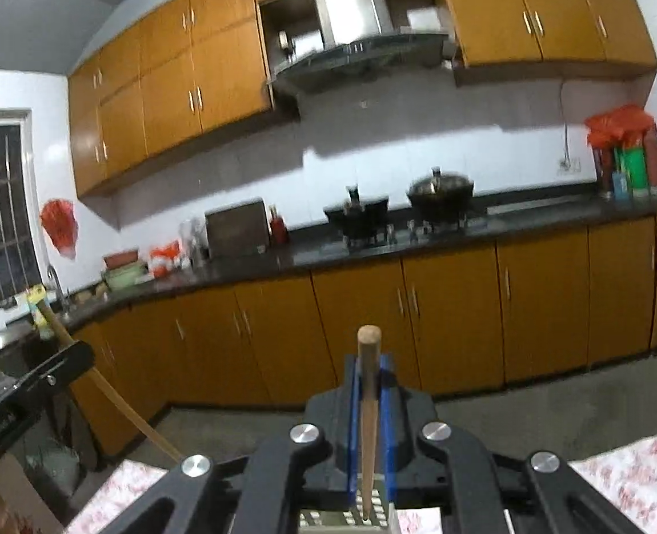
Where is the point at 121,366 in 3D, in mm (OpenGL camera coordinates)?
(-1165, -532, -1650)

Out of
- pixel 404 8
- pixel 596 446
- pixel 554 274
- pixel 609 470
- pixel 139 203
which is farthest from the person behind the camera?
pixel 139 203

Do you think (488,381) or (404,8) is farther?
(404,8)

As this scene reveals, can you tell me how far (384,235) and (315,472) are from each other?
1511mm

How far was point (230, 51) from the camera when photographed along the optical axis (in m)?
1.51

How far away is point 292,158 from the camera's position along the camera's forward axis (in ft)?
6.40

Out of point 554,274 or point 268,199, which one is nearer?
point 554,274

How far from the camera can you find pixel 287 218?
6.683 ft

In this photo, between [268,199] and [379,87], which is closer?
[379,87]

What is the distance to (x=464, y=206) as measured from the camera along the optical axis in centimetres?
148.7

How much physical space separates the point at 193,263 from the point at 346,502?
7.506ft

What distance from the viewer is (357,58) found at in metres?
1.36

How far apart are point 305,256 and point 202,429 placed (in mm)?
1110

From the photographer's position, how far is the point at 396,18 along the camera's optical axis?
160.4 cm

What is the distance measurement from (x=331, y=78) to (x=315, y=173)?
0.55 m

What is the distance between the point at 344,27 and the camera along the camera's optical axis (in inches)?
55.95

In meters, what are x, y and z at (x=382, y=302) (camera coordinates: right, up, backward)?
(0.219, -0.145, -1.415)

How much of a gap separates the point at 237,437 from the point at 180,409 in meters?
0.61

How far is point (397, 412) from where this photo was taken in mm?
87

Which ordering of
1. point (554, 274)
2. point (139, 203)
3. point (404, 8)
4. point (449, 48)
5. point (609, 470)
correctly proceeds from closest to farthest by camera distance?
point (609, 470) < point (554, 274) < point (449, 48) < point (404, 8) < point (139, 203)

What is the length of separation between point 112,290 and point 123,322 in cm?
52.8

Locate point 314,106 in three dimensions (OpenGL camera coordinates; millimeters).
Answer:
(-97, 911, -1850)

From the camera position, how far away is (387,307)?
55.71 inches
